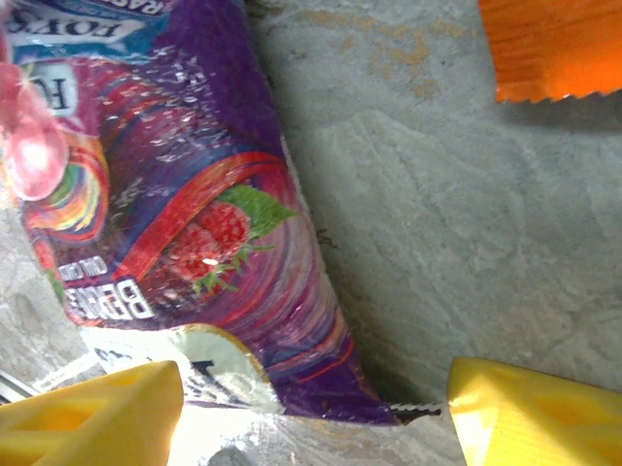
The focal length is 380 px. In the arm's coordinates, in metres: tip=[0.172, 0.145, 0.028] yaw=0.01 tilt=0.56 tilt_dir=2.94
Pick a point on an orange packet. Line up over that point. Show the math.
Orange packet: pixel (556, 49)
Going straight down, the gripper lands at: (316, 376)
Gap right in the image ≈ 0.039 m
Gap up in the image ≈ 0.071 m
Image right, in the arm's axes = (cos(yaw), sin(yaw)) = (cos(0.01), sin(0.01)) = (1.000, 0.010)
Image up, in the arm's axes = (-sin(yaw), cos(yaw)) = (-0.010, 1.000)
Move = gap right · image right + gap up · image up = 0.039 · (1.000, 0.010) + 0.071 · (-0.010, 1.000) = (0.038, 0.071) m
Target = tip + move = (0.172, 0.145) + (0.038, 0.071) = (0.210, 0.216) m
Distance to move = √(0.038² + 0.071²) = 0.081 m
Lined up before the move (within 0.02 m)? 0.081 ≥ 0.02, so no
